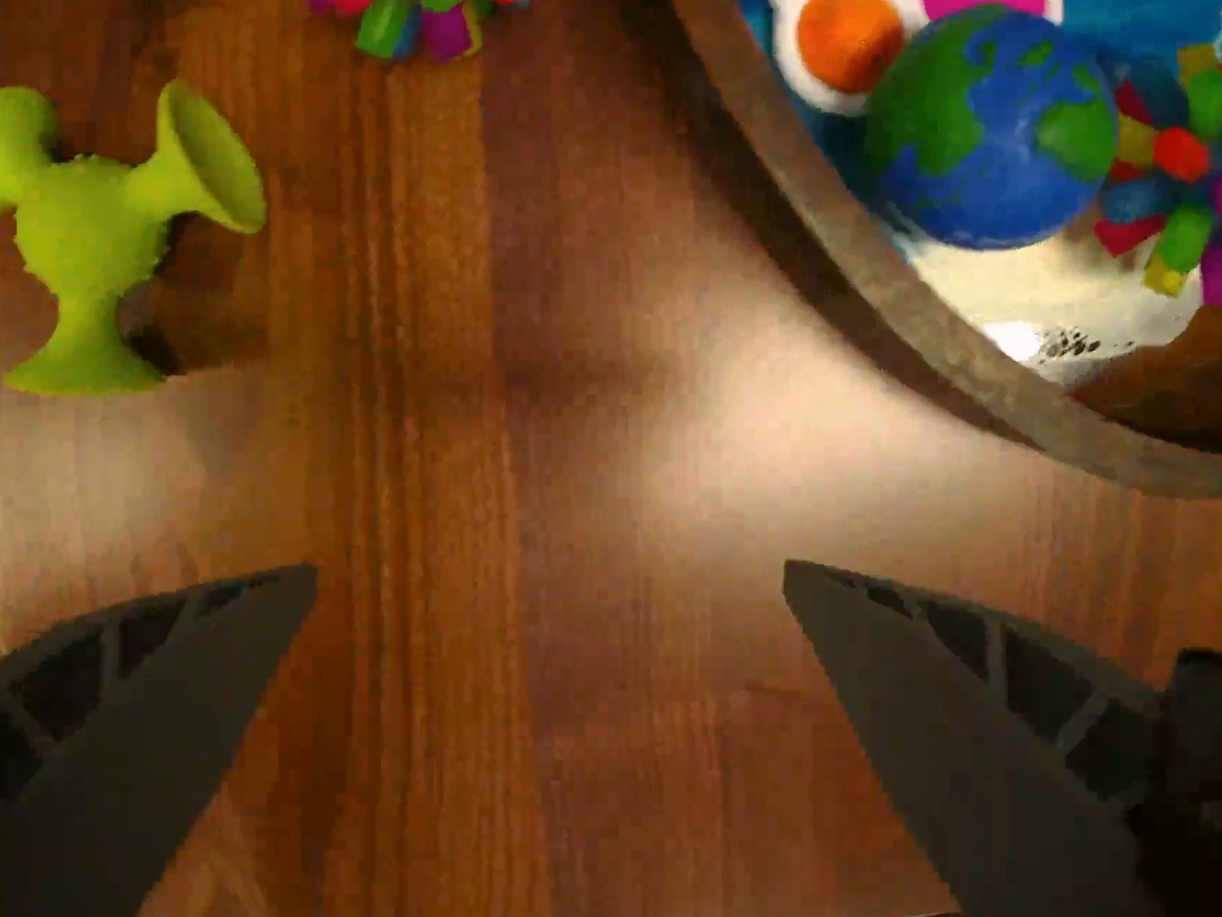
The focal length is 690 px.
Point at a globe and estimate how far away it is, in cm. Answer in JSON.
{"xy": [989, 117], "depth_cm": 14.7}
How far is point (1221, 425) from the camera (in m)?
0.206
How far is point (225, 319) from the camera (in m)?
0.239
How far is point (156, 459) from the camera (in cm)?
24.7
